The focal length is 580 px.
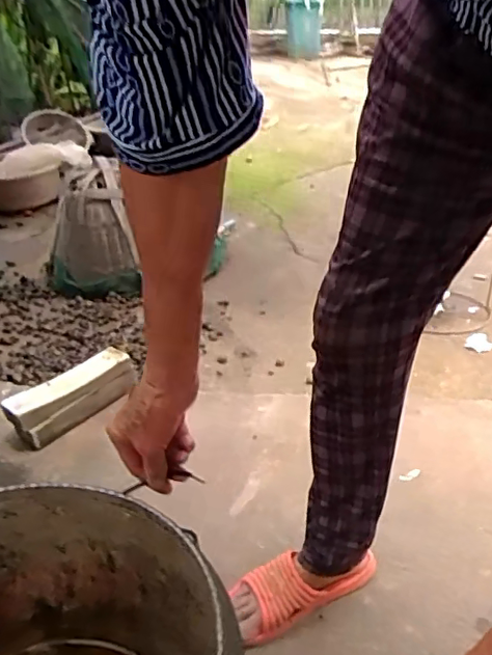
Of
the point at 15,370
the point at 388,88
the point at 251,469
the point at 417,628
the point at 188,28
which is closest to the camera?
the point at 188,28

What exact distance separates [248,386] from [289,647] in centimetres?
68.1

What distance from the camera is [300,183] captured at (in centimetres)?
260.2

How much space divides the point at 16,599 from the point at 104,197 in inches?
52.82

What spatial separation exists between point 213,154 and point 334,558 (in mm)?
509

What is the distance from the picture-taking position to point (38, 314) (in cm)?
170.4

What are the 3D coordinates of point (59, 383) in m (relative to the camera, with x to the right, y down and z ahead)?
(-0.323, 0.106, 1.066)

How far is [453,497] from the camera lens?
2.839 ft

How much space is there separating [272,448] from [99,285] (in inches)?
37.91

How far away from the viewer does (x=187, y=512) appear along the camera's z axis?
90.6 cm

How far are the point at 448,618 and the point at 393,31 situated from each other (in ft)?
2.192

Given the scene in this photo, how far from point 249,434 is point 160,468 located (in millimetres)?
507

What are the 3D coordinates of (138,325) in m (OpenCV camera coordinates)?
(-0.276, 0.004, 1.598)

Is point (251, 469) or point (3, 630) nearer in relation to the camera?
point (3, 630)

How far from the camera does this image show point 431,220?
48.7cm

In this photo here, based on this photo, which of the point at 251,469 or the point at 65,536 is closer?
the point at 65,536

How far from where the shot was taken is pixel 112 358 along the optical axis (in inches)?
44.15

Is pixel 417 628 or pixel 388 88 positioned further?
pixel 417 628

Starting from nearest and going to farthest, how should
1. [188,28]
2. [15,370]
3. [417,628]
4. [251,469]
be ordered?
[188,28] → [417,628] → [251,469] → [15,370]

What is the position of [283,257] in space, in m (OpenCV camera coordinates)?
(0.142, -0.228, 2.023)

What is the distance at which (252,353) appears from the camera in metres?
1.446

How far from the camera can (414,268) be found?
50.6 centimetres

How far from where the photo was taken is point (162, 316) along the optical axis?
1.521ft
